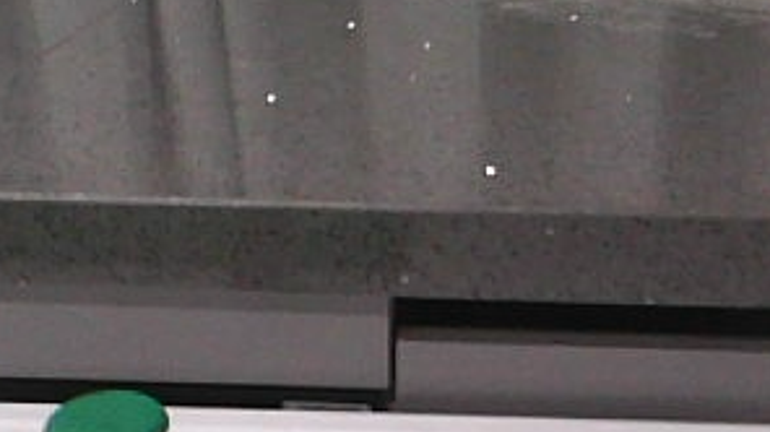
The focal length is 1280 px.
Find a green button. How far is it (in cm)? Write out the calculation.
Position in the image: (113, 425)
Endpoints: (45, 429), (167, 429)
Span in pixels = 167 - 45 = 122 px
Actual span: about 3.7 cm
Depth = focal length * actual span / span in pixels = 1280 * 3.7 / 122 = 38.8 cm
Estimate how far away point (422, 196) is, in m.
0.526
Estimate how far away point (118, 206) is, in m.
0.522
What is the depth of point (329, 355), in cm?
56.6
